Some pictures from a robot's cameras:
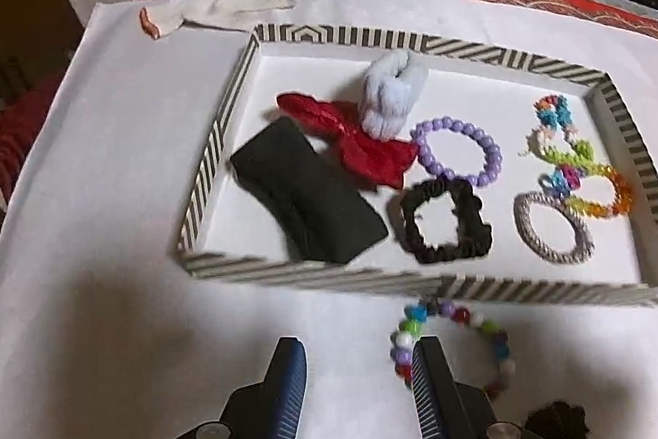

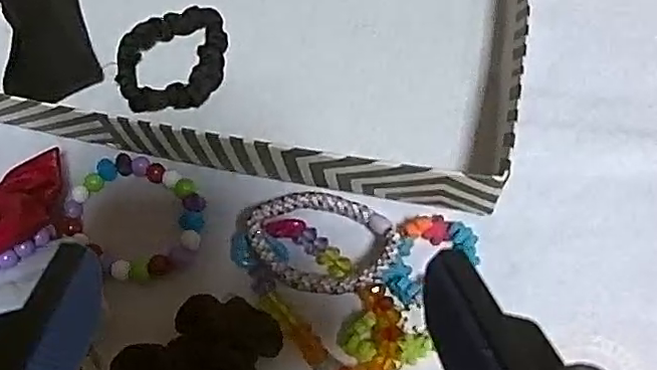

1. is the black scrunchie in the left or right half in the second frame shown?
Left
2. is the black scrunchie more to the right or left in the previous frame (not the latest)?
Right
